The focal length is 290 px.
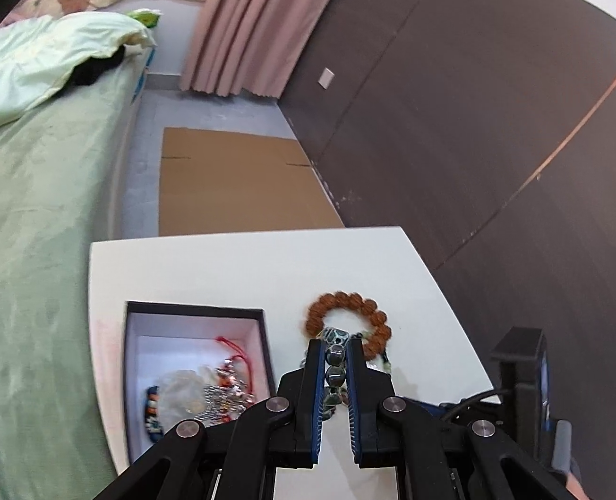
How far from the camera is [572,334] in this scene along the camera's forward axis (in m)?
0.429

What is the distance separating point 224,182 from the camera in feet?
3.393

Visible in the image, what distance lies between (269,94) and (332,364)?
1.734 meters

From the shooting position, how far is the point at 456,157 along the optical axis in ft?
2.313

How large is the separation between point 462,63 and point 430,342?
798mm

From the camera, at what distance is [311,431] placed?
0.070 meters

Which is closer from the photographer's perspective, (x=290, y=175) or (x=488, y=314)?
(x=488, y=314)

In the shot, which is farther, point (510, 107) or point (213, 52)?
point (213, 52)

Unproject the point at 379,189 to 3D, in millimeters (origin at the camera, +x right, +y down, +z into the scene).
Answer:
(243, -213, 969)

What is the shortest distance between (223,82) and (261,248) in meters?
1.392

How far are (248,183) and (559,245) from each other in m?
1.018

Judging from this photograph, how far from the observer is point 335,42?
44.80 inches

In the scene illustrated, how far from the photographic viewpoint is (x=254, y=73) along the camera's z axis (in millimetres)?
1388

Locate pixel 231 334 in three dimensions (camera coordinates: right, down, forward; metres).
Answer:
(-0.064, 0.069, 0.230)

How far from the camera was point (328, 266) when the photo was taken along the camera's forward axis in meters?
0.348

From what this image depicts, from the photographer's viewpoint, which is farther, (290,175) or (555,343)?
(290,175)

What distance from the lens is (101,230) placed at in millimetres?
322

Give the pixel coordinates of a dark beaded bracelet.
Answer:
(336, 365)
